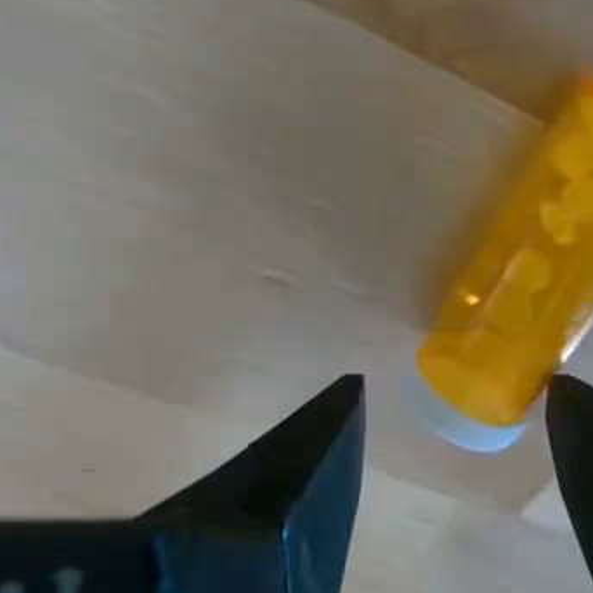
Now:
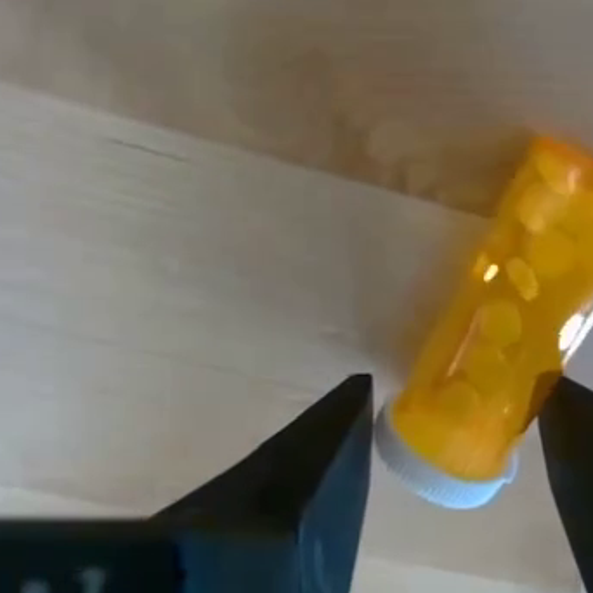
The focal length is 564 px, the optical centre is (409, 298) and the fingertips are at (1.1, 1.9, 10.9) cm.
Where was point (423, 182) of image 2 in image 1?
[445, 46]
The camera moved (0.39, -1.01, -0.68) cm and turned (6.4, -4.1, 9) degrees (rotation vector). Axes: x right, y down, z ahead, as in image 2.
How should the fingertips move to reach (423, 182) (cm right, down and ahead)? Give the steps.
Same point in image 1: (445, 46)
Lens distortion: small
Without the rotation = (445, 46) rotated by (-6.4, 4.1, -9) degrees = (450, 112)
Parallax in y = 112 − 182 = -70 px
Pixels from centre = 112 − 298 = -186 px
Depth = (focal length × move down − pixels from centre × move ahead) ÷ parallax = (564 × (-1.01) − (-186) × (-0.68)) ÷ (-70) = (-569.64 − 126.48) ÷ (-70) = -696.12 ÷ (-70) = 9.9 cm
Right of the camera = (x − centre x) × depth ÷ focal length = (423 − 409) × 9.9 ÷ 564 = 0.2 cm
Down from the camera = (y − centre y) × depth ÷ focal length = (182 − 298) × 9.9 ÷ 564 = -2.0 cm
Offset = (right, down, depth) − fingertips = (0.2, -2.0, 9.9) − (1.1, 1.9, 10.9) = (-0.9, -3.9, -1.0) cm
Is that point where the fingertips would close? no
